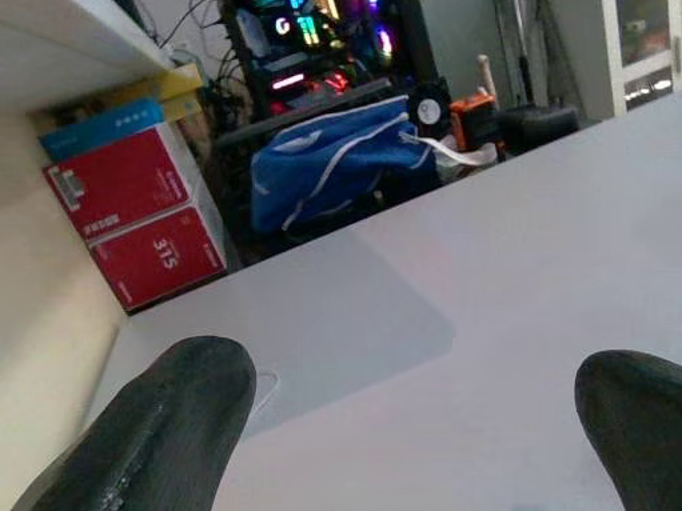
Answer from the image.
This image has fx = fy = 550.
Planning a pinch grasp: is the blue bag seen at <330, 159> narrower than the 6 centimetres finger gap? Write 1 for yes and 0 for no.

0

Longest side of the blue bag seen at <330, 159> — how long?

27.1 centimetres

